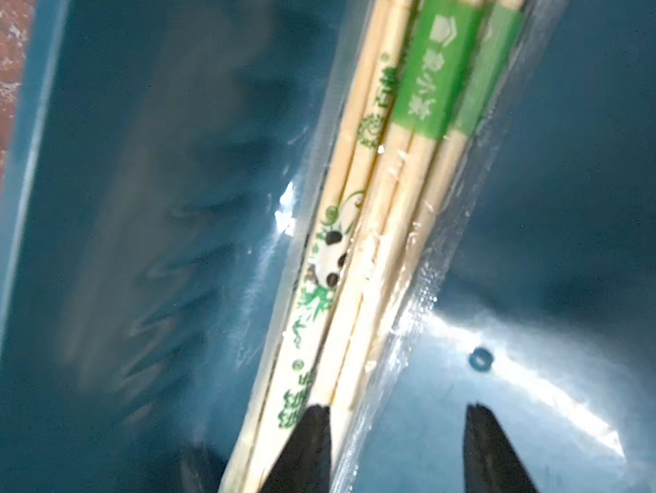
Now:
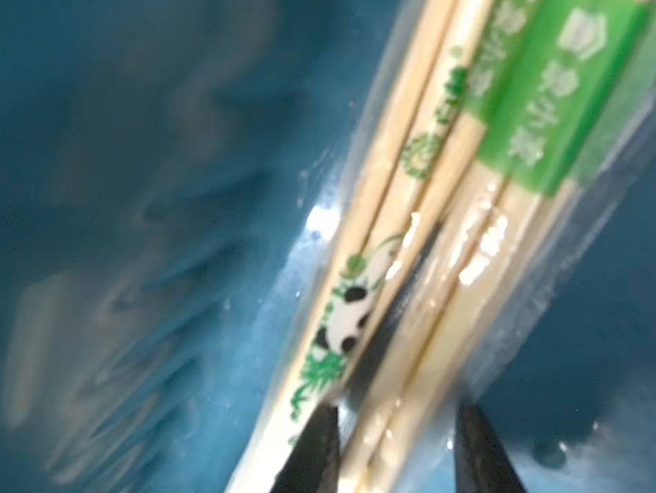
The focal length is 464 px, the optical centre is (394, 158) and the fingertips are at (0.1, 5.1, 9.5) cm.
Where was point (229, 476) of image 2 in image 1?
[241, 409]
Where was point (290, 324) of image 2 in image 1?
[285, 265]
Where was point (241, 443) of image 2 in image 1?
[251, 373]
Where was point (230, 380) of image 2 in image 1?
[240, 316]
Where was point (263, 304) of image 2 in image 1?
[266, 250]
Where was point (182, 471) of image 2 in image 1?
[200, 399]
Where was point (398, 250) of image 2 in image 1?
[362, 202]
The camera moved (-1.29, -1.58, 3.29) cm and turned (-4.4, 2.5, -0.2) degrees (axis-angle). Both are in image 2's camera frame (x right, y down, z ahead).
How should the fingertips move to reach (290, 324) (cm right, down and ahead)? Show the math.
Match in image 1: (285, 265)
Lens distortion: small
Corrected for the turn = (285, 265) rotated by (4.4, -2.5, 0.2) degrees = (265, 229)
Parallax in y = 229 − 324 = -95 px
Pixels from centre = 229 − 158 = 71 px
Depth = (focal length × move down − pixels from centre × move ahead) ÷ parallax = (464 × (-1.58) − 71 × 3.29) ÷ (-95) = (-733.12 − 233.59) ÷ (-95) = -966.71 ÷ (-95) = 10.2 cm
Right of the camera ≈ -2.3 cm
Down from the camera ≈ 3.4 cm
From the fingertips = (right, down, depth) − fingertips = (-2.3, 3.4, 10.2) − (0.1, 5.1, 9.5) = (-2.4, -1.7, 0.7) cm
Between the fingers? maybe
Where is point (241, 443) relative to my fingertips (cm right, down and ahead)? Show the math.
Match in image 1: (251, 373)
Lens distortion: small
Corrected for the turn = (251, 373) rotated by (4.4, -2.5, 0.2) degrees = (233, 333)
Parallax in y = 333 − 443 = -110 px
Pixels from centre = 333 − 158 = 175 px
Depth = (focal length × move down − pixels from centre × move ahead) ÷ parallax = (464 × (-1.58) − 175 × 3.29) ÷ (-110) = (-733.12 − 575.75) ÷ (-110) = -1308.87 ÷ (-110) = 11.9 cm
Right of the camera ≈ -3.9 cm
Down from the camera ≈ 6.8 cm
From the fingertips = (right, down, depth) − fingertips = (-3.9, 6.8, 11.9) − (0.1, 5.1, 9.5) = (-4.0, 1.7, 2.4) cm
Between the fingers? no
